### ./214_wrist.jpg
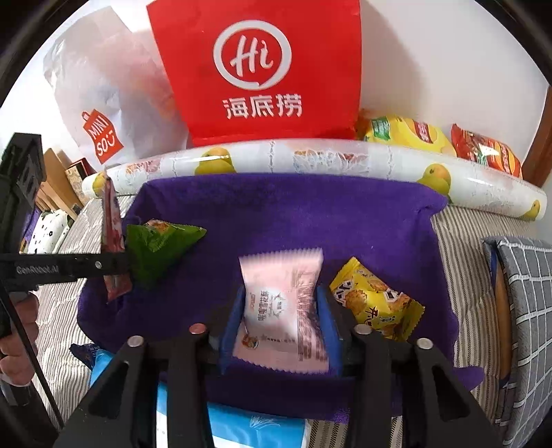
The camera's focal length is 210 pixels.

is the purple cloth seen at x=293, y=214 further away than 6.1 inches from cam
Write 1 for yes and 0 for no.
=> 1
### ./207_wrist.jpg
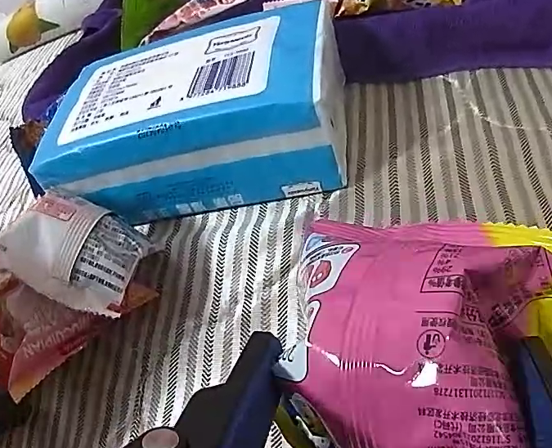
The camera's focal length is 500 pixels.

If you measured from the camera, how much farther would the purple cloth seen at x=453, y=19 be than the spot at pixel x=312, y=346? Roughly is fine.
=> About 5 inches further away.
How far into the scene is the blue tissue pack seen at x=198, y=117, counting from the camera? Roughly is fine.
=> About 8 inches.
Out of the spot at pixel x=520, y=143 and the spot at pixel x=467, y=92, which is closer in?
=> The spot at pixel x=520, y=143 is closest.
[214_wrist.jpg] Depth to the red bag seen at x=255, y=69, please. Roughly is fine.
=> Roughly 7 inches from the viewpoint.
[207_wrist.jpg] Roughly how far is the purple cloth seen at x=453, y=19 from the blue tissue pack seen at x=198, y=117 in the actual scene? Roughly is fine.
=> Somewhere around 6 inches.
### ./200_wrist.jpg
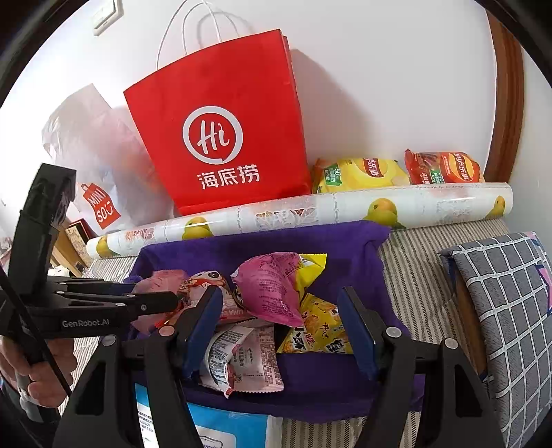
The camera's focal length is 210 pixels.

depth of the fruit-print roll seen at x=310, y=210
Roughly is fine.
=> About 10 inches.
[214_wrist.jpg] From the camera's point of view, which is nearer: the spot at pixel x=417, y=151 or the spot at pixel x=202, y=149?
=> The spot at pixel x=417, y=151, it seems.
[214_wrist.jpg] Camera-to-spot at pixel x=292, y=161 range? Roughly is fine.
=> Somewhere near 8 inches.
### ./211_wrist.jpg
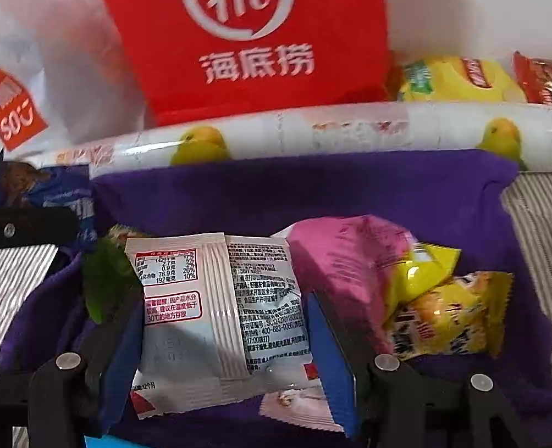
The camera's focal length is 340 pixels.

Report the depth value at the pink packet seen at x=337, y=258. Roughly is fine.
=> Somewhere near 6 inches.
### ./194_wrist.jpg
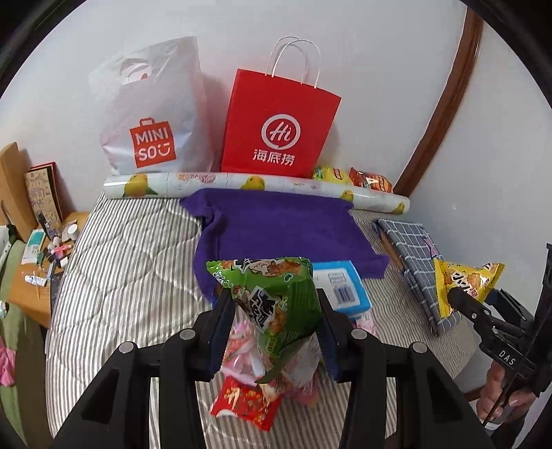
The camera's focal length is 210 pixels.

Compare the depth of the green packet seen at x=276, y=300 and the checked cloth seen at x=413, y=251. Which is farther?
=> That would be the checked cloth.
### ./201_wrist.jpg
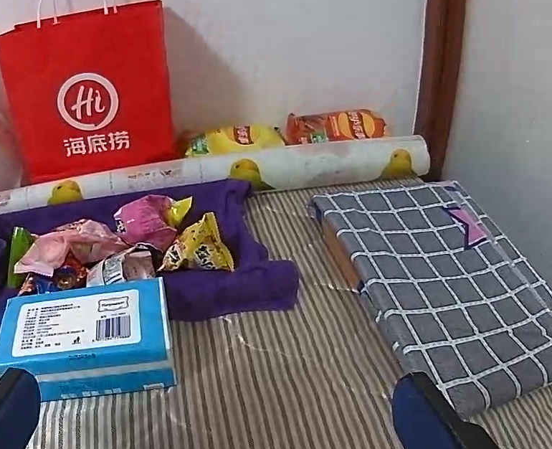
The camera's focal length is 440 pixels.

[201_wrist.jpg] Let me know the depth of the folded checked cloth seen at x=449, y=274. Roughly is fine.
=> Somewhere near 18 inches.
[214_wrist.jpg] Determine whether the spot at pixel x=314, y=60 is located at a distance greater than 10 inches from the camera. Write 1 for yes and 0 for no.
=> 0
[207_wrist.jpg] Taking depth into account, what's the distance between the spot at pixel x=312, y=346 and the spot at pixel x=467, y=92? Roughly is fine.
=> 8 inches
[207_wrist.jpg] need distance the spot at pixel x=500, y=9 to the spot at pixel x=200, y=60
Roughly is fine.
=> Approximately 6 inches.
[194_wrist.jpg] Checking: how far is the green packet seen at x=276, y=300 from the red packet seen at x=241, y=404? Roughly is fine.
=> About 7 inches apart.
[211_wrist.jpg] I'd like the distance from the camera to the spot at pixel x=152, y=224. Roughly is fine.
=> 11 inches or so.
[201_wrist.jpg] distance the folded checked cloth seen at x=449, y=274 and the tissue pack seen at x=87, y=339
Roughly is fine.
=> Straight line: 15 inches.
